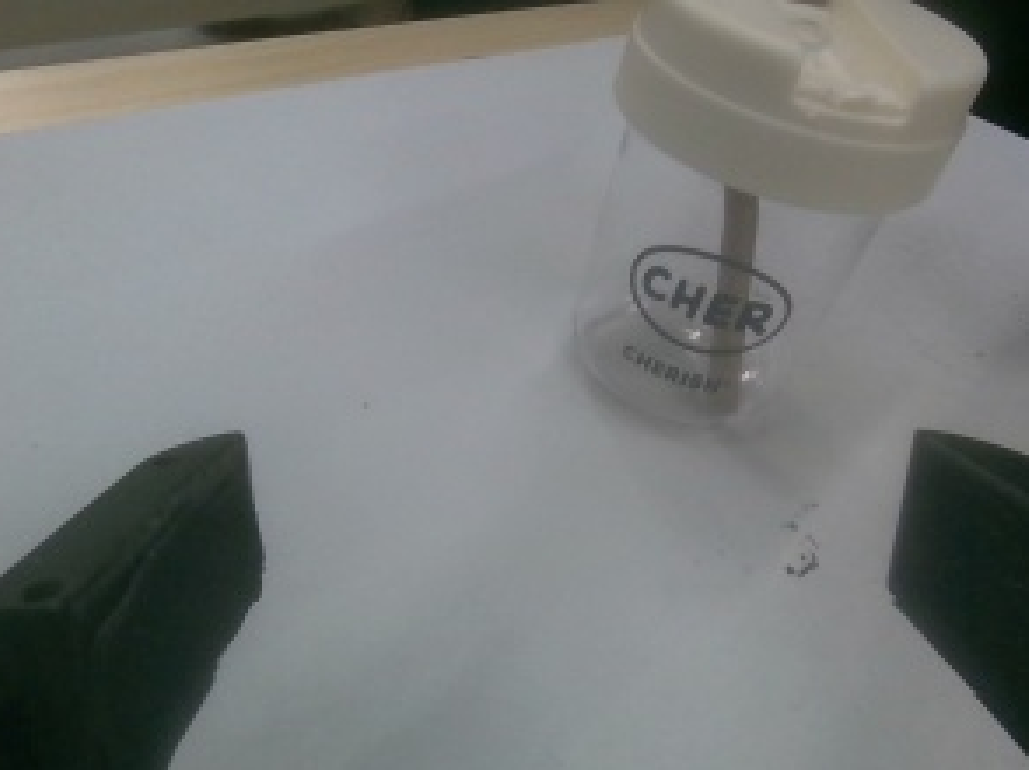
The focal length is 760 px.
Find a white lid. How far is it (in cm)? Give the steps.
Position in the image: (803, 96)
Edge pixels: (621, 106), (967, 106)
Apparent span = 967 - 621 = 346 px
Actual span: about 7.5 cm
Distance from the camera = focal length * actual span / apparent span = 760 * 7.5 / 346 = 16.5 cm
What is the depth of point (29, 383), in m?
0.204
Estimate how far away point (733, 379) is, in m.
0.216
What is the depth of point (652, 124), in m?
0.174
